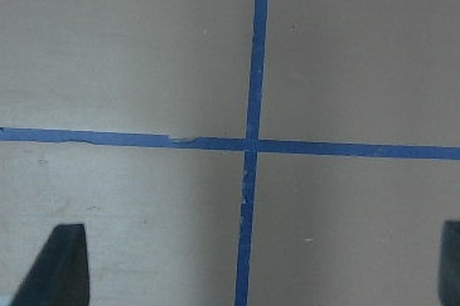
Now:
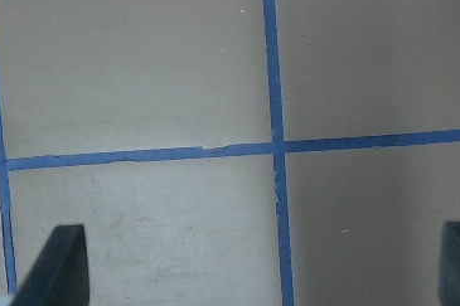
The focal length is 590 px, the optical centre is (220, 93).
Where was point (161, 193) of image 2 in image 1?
[117, 181]
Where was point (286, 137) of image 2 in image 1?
[261, 135]
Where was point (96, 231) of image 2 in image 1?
[36, 215]
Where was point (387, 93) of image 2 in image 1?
[373, 100]
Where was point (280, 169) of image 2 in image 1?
[250, 168]
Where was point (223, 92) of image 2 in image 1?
[200, 78]
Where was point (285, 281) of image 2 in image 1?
[240, 287]
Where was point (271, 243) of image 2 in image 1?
[230, 246]
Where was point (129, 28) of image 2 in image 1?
out of view
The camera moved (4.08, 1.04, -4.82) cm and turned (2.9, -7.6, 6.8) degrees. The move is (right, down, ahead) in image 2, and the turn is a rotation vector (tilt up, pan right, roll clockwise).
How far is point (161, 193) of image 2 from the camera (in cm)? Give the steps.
In image 1: (117, 181)
Lens distortion: small
With the camera's turn undone = (117, 181) rotated by (-2.9, 7.6, -6.8) degrees = (208, 217)
Shift in x = 208 − 161 = 47 px
Pixels from centre = 208 − 220 = -12 px
Depth = (focal length × move right − pixels from centre × move ahead) ÷ shift = (590 × 4.08 − (-12) × (-4.82)) ÷ 47 = (2407.2 − 57.84) ÷ 47 = 2349.36 ÷ 47 = 50.0 cm
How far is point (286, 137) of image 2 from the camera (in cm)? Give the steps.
In image 1: (261, 135)
Lens distortion: small
With the camera's turn undone = (261, 135) rotated by (-2.9, 7.6, -6.8) degrees = (348, 156)
Shift in x = 348 − 286 = 62 px
Pixels from centre = 348 − 220 = 128 px
Depth = (focal length × move right − pixels from centre × move ahead) ÷ shift = (590 × 4.08 − 128 × (-4.82)) ÷ 62 = (2407.2 − (-616.96)) ÷ 62 = 3024.16 ÷ 62 = 48.8 cm
